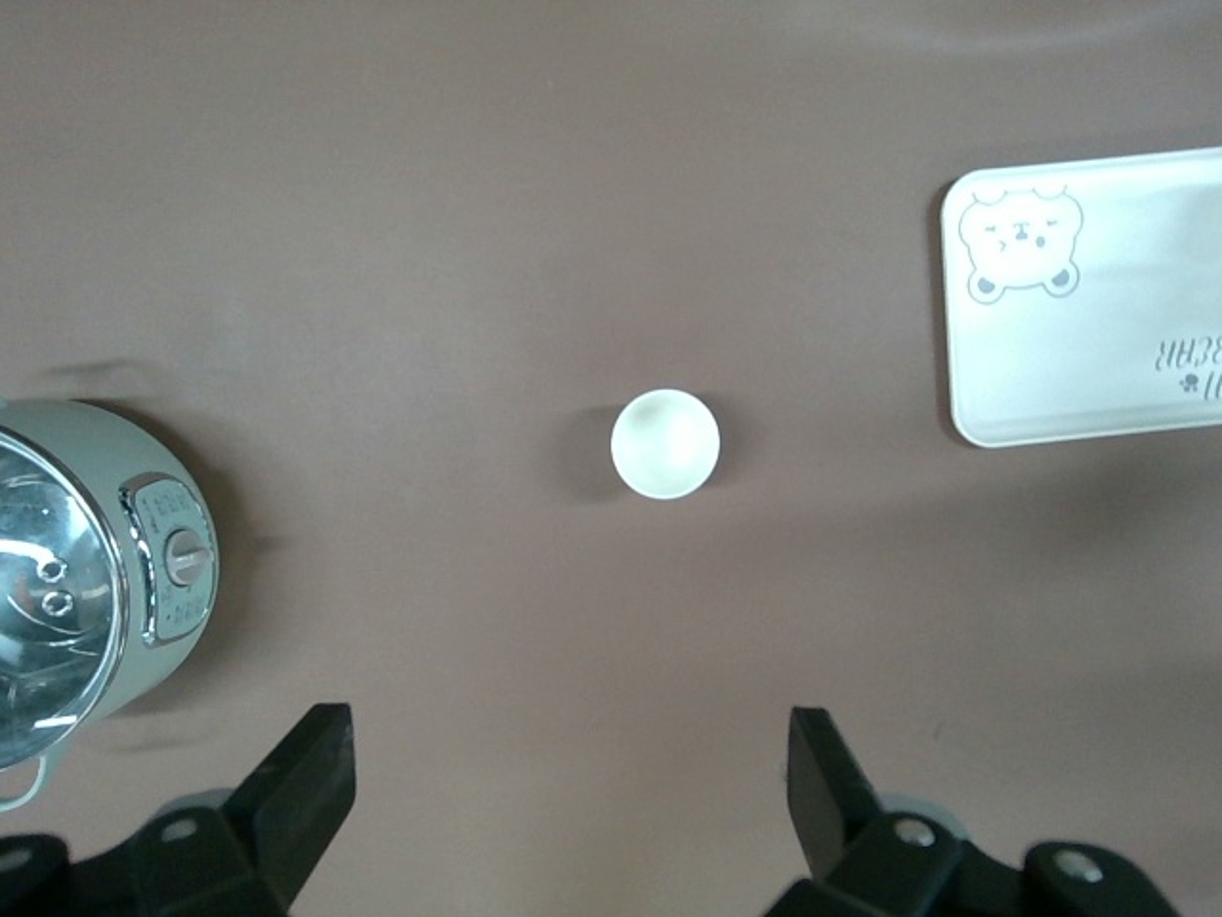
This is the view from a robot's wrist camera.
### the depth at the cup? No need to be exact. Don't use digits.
five hundred fifty-eight millimetres

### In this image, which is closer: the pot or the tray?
the pot

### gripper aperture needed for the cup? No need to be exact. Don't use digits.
eighty millimetres

